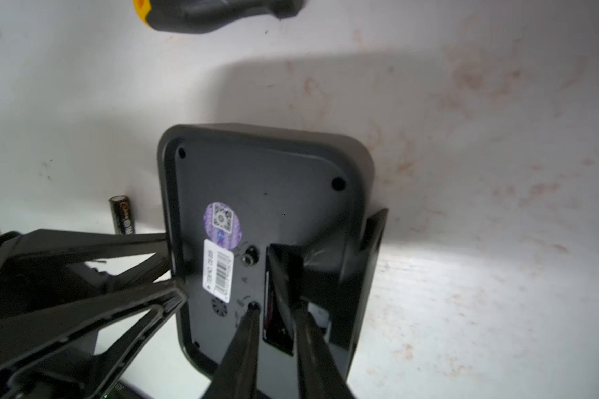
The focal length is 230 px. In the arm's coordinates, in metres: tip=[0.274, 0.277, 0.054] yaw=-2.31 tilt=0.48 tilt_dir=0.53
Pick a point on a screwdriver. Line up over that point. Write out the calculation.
Screwdriver: pixel (187, 11)
Where the gripper would land: (284, 307)
Gap right in the image ≈ -0.058 m
Gap up in the image ≈ 0.117 m
Image right, in the arm's axes = (cos(yaw), sin(yaw)) = (cos(-2.31), sin(-2.31)) = (-0.674, -0.739)
Image up, in the arm's axes = (-sin(yaw), cos(yaw)) = (0.739, -0.674)
Move = gap right × image right + gap up × image up = -0.058 × (-0.674, -0.739) + 0.117 × (0.739, -0.674) = (0.126, -0.036) m
Target = tip + move = (0.274, 0.277) + (0.126, -0.036) = (0.400, 0.241) m
Length of the move = √(0.126² + (-0.036)²) = 0.131 m
Lined up before moving (within 0.02 m)? 0.131 ≥ 0.02, so no
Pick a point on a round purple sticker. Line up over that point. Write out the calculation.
Round purple sticker: pixel (220, 218)
Where the gripper would land: (284, 307)
Gap right in the image ≈ -0.034 m
Gap up in the image ≈ 0.033 m
Image right, in the arm's axes = (cos(yaw), sin(yaw)) = (cos(-2.31), sin(-2.31)) = (-0.674, -0.739)
Image up, in the arm's axes = (-sin(yaw), cos(yaw)) = (0.739, -0.674)
Move = gap right × image right + gap up × image up = -0.034 × (-0.674, -0.739) + 0.033 × (0.739, -0.674) = (0.047, 0.003) m
Target = tip + move = (0.274, 0.277) + (0.047, 0.003) = (0.321, 0.280) m
Length of the move = √(0.047² + 0.003²) = 0.047 m
Lined up before moving (within 0.02 m)? 0.047 ≥ 0.02, so no
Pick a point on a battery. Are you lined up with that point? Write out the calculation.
Battery: pixel (119, 201)
Where the gripper would land: (284, 307)
Gap right in the image ≈ -0.167 m
Gap up in the image ≈ 0.007 m
Image right, in the arm's axes = (cos(yaw), sin(yaw)) = (cos(-2.31), sin(-2.31)) = (-0.674, -0.739)
Image up, in the arm's axes = (-sin(yaw), cos(yaw)) = (0.739, -0.674)
Move = gap right × image right + gap up × image up = -0.167 × (-0.674, -0.739) + 0.007 × (0.739, -0.674) = (0.118, 0.119) m
Target = tip + move = (0.274, 0.277) + (0.118, 0.119) = (0.392, 0.396) m
Length of the move = √(0.118² + 0.119²) = 0.168 m
Lined up (within 0.02 m)? 0.168 ≥ 0.02, so no
